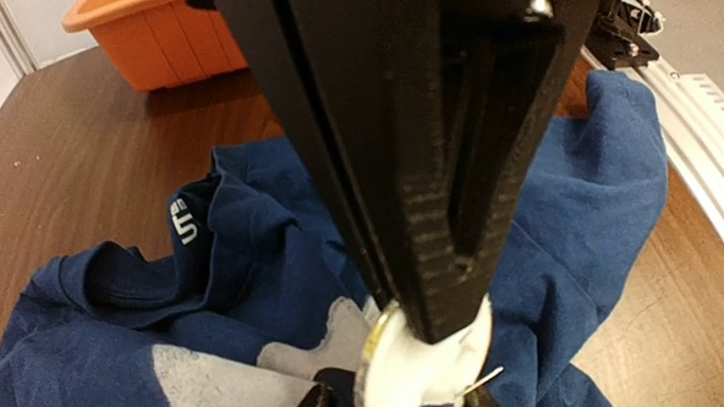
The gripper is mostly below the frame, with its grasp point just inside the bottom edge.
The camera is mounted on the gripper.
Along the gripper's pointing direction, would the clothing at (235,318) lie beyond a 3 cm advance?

yes

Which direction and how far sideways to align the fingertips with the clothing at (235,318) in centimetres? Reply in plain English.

The lateral move that lines the hand up with the clothing at (235,318) is 7.4 cm left.

